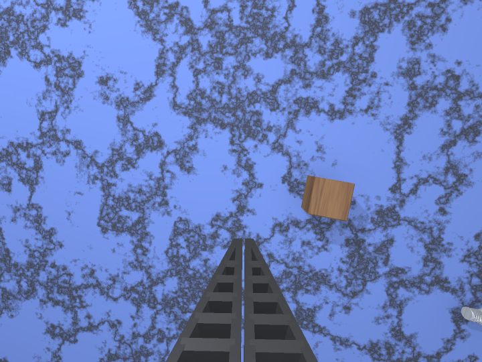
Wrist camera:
[request] What's the camera depth reading for the block at (327, 198) (cm)? Answer in JSON.
[reply] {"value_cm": 18.6}
[request] Estimate the left/right move needed to align the gripper with pixel (128, 348). In cm, please. Answer in JSON. Count right as positive.
[reply] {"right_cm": -13.8}
[request] Left/right offset of the block at (327, 198) with respect to the end effector (cm)? Answer in JSON. Count right as positive.
[reply] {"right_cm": 7.5}
[request] If you want to line up with pixel (404, 194), is it a left or a right move? Answer in JSON.
[reply] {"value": "right"}
[request] How far apart are the jaw tips and pixel (399, 224) (cm)? Answer in JSON.
[reply] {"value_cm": 19.8}
[request] Report the distance pixel (404, 194) lies ahead of the fingertips along the gripper's heading. In cm, please. Answer in JSON.
[reply] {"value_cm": 10.5}
